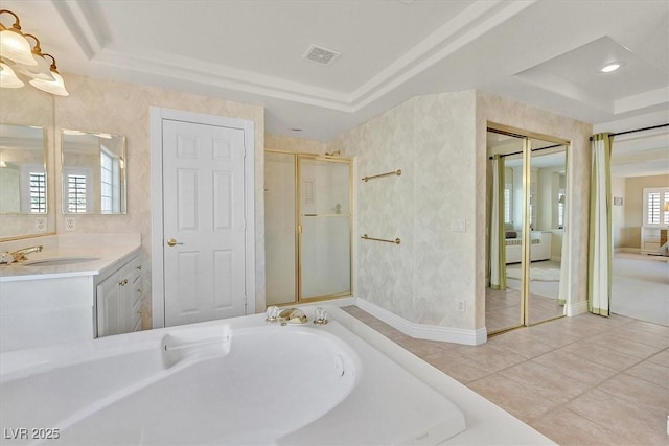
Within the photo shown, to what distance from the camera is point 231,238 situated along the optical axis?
2799 mm

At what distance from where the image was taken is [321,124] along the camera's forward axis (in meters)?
3.60

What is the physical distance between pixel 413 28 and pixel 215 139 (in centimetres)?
191

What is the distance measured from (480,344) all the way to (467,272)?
670 mm

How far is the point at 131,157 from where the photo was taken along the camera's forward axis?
95.5 inches

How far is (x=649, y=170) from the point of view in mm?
6926

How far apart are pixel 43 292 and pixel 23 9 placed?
1.57 metres

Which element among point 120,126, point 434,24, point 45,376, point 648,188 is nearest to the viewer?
point 45,376

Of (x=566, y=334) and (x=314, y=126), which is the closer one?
(x=566, y=334)

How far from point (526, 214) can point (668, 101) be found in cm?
159

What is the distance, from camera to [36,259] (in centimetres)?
174

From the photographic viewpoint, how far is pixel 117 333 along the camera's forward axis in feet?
5.73

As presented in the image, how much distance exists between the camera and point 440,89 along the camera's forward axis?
251cm

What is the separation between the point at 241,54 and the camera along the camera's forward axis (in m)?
2.25

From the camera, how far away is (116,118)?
7.83ft

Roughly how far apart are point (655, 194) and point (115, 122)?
11.8 metres

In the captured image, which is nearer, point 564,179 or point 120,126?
point 120,126

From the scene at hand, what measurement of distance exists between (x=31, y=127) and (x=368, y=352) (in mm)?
2677

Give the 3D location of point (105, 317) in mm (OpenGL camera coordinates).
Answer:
(-1209, -496, -1515)

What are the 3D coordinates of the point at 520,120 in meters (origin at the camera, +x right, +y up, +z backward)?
(1.85, 1.02, -2.87)

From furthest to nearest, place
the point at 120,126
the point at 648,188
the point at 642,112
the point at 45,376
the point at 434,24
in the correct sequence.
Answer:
the point at 648,188 > the point at 642,112 > the point at 120,126 > the point at 434,24 > the point at 45,376

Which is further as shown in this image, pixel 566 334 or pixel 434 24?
pixel 566 334

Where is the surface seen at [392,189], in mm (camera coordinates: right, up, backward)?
(631, 364, -3127)
